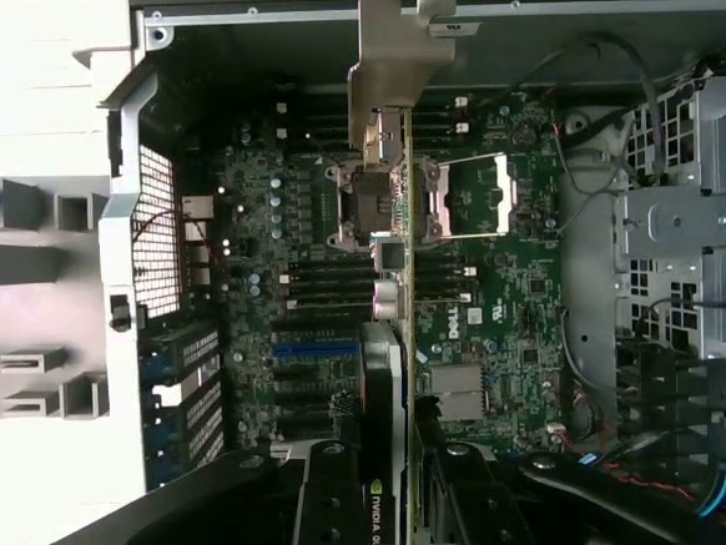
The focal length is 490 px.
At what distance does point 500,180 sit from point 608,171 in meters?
0.13

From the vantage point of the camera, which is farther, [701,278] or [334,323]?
[334,323]

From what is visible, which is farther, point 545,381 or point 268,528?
point 545,381

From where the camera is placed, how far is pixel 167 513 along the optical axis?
8.0 centimetres

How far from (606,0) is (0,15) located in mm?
475

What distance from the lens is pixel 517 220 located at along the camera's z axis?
40.4 cm

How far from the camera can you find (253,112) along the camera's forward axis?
40.1 cm

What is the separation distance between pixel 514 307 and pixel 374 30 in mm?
331

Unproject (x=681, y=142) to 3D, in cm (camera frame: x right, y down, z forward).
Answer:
(23.0, -9.4, 35.2)

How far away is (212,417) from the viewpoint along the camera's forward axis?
1.228 feet

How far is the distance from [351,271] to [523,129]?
18.4 centimetres

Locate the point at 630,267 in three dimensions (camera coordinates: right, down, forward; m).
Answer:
(0.230, -0.004, 0.422)

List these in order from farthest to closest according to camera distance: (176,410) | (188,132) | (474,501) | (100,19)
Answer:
(188,132) → (176,410) → (100,19) → (474,501)

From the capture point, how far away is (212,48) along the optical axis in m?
0.31

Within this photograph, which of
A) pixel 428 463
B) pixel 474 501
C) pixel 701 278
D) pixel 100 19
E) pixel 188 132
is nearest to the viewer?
pixel 474 501

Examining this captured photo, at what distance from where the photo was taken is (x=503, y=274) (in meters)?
0.41

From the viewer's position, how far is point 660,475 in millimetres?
349

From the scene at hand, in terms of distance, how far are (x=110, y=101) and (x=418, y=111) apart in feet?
0.78

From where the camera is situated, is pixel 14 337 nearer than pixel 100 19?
No

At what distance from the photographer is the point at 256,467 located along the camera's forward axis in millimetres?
97

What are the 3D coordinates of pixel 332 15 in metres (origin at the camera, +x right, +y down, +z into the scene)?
(-0.016, -0.135, 0.255)

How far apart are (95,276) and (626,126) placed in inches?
18.70

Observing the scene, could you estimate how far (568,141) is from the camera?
1.389 feet
